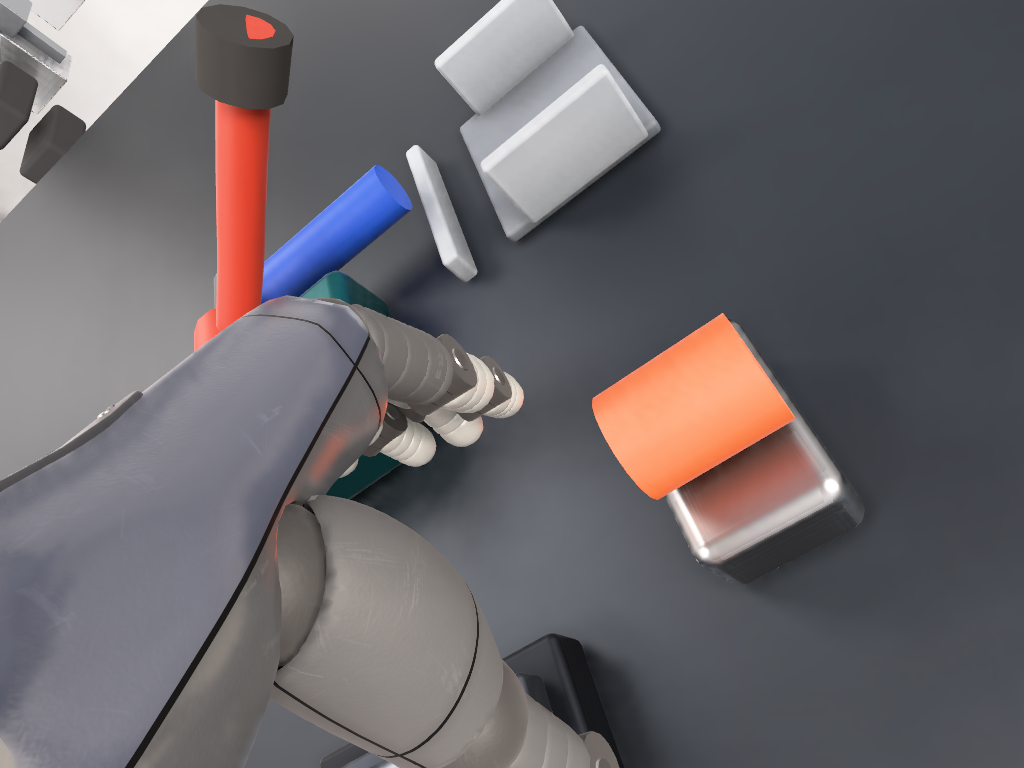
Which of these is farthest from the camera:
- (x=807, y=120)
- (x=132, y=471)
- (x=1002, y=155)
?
(x=807, y=120)

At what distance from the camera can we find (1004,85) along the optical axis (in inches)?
12.25

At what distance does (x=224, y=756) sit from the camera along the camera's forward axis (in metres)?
0.077

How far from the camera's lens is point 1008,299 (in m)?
0.276

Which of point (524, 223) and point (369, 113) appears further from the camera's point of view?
point (369, 113)

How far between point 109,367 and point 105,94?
6.767 feet

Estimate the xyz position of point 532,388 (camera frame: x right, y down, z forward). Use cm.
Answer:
(1.1, 0.2, 39.3)

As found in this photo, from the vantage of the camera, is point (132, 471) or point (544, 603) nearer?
point (132, 471)

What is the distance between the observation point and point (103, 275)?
32.82 inches

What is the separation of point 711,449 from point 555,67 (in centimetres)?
34.0

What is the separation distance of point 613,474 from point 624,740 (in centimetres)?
11.3

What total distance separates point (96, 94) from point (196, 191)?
1972 mm

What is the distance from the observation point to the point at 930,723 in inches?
9.31

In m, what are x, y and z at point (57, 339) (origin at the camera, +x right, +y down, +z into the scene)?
(-0.526, -0.052, 0.833)

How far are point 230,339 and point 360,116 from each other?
57.2 centimetres

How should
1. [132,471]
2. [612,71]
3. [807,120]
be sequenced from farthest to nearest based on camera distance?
[612,71]
[807,120]
[132,471]

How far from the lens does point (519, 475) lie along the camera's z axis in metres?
0.374

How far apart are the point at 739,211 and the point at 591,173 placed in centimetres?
9.7

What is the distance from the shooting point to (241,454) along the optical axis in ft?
0.307

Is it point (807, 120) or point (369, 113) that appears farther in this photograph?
point (369, 113)

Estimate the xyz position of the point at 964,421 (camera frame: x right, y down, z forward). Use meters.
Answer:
(0.168, 0.014, 0.267)

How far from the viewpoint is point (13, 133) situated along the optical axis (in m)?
1.218

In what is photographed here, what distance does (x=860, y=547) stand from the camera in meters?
0.270
